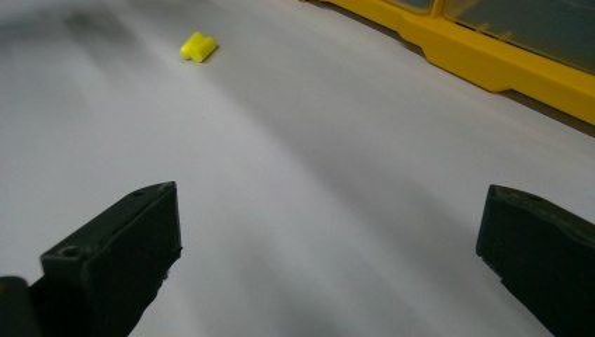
How wide must the gripper open to fit around the small yellow foam earplug at (199, 45)?
(1) 0.2 in
(2) 1.0 in
(3) 2.0 in
(4) 0.5 in
2
How far off is the small yellow foam earplug at (199, 45) from whoever took this picture?
(1) 9.6 in
(2) 19.8 in
(3) 4.6 in
(4) 2.3 in
1
